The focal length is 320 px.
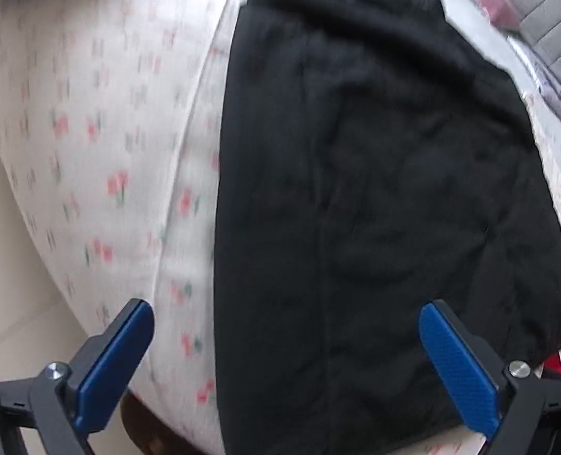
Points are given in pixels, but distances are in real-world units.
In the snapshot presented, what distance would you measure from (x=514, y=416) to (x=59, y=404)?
10.3cm

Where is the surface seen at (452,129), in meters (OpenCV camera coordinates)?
(0.210, -0.119, 0.335)

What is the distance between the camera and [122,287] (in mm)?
174

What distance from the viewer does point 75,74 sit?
19.7cm

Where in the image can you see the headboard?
(551, 8)

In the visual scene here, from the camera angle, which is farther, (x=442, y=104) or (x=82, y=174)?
(x=442, y=104)

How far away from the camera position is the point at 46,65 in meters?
0.189

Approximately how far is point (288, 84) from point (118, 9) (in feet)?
0.641

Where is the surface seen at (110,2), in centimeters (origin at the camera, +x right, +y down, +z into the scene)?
(-17.8, -22.9, 23.0)

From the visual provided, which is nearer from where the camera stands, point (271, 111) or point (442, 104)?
point (271, 111)

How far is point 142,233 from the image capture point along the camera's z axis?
18.9 centimetres

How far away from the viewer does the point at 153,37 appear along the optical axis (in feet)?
0.776

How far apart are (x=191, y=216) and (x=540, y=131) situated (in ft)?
3.173

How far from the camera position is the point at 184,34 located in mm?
247

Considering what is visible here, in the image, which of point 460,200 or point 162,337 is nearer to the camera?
point 162,337

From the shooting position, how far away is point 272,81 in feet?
0.829

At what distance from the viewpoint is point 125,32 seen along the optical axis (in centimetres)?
22.6

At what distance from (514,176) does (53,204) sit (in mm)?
538
